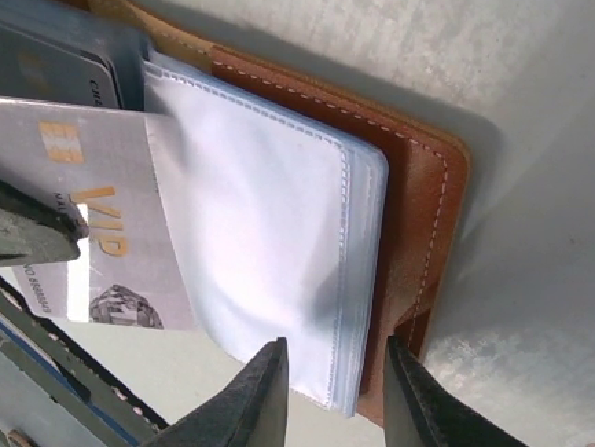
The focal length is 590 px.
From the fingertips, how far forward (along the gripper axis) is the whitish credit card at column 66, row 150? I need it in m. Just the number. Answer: 0.032
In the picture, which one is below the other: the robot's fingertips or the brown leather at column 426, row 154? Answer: the robot's fingertips
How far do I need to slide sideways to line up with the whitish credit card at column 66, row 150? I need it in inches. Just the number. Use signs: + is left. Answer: 2.5
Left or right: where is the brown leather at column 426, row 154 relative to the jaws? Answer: right
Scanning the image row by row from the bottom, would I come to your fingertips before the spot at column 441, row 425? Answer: no
